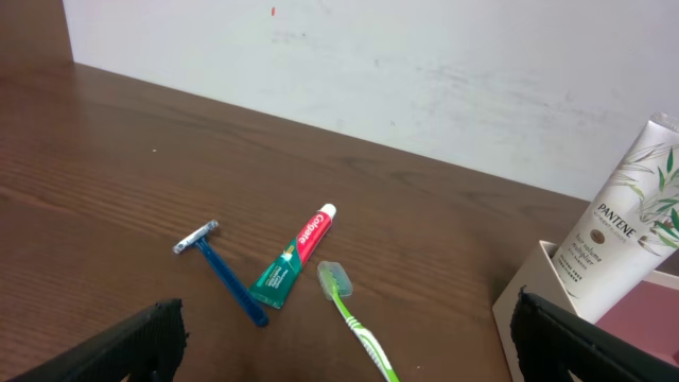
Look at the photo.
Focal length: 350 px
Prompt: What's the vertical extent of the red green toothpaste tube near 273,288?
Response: around 2.3cm

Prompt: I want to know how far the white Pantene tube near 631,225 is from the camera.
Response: around 21.8cm

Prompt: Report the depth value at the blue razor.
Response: around 27.1cm

